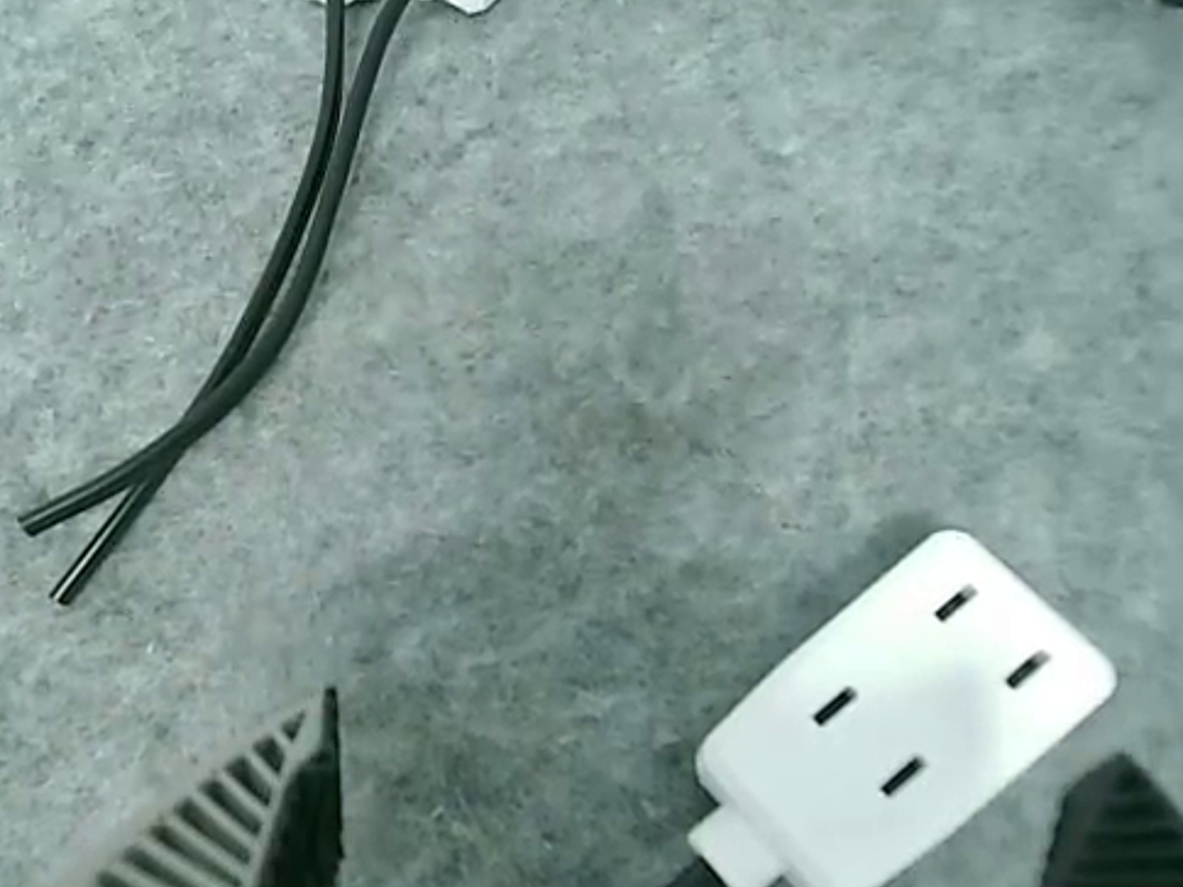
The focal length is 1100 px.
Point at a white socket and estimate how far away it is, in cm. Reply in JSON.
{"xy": [900, 714], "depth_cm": 14.6}
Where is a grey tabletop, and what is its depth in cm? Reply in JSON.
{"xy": [692, 262], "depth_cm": 19.7}
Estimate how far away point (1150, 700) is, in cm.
16.2
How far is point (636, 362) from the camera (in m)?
0.192
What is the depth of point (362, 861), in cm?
17.0
